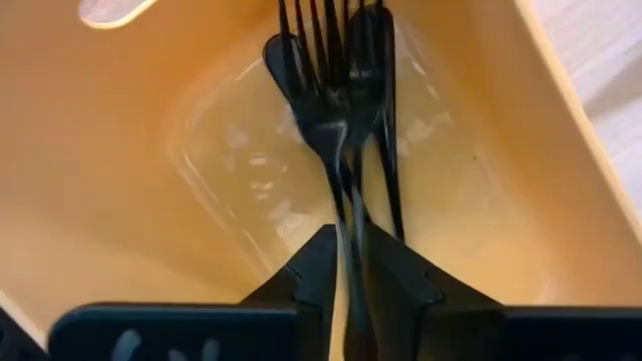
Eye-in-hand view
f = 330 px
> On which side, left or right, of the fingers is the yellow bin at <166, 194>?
To center on the yellow bin at <166, 194>, the arm must translate left.
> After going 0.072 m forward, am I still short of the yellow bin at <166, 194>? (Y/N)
N
